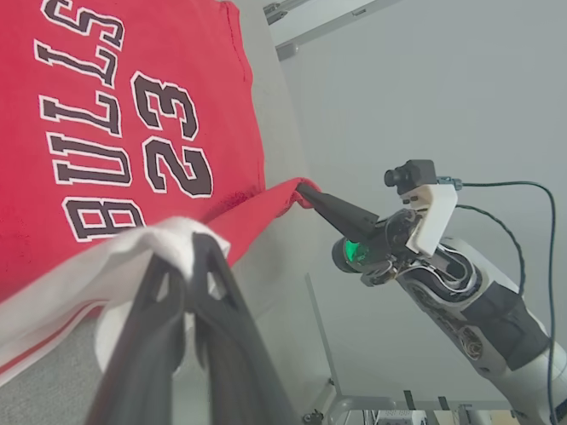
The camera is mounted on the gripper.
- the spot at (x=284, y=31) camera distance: 1.27 m
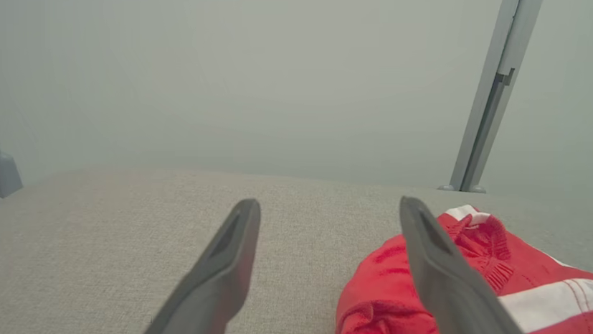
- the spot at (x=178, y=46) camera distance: 0.68 m
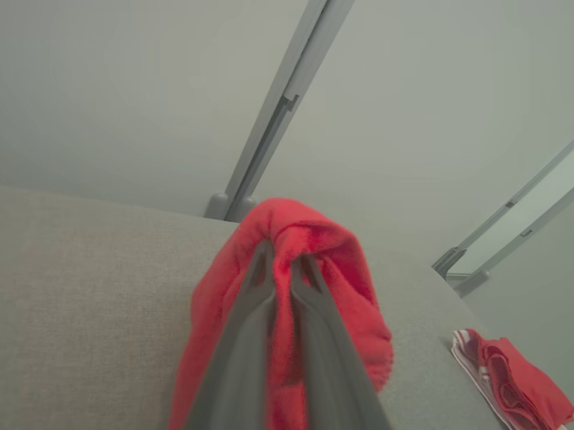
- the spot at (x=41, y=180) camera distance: 0.54 m
